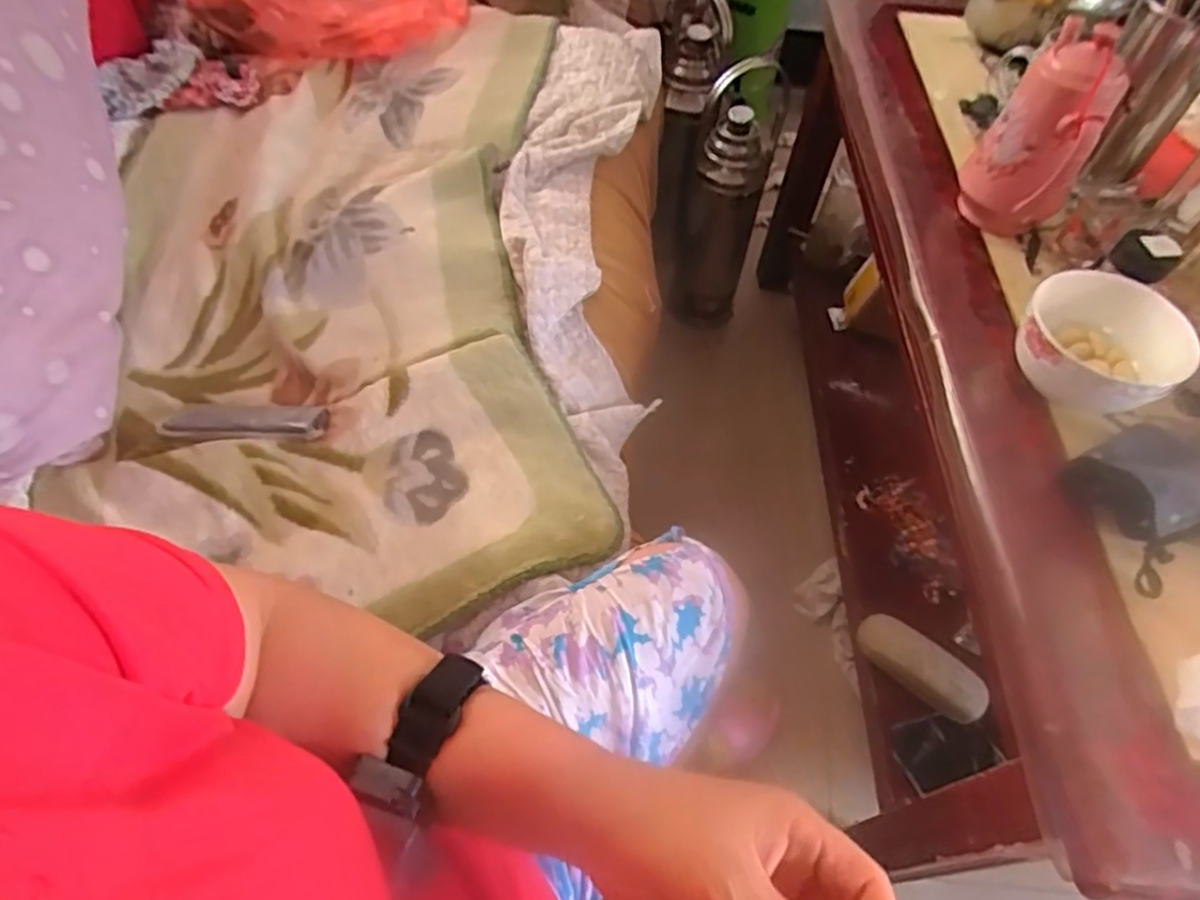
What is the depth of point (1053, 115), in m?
0.636
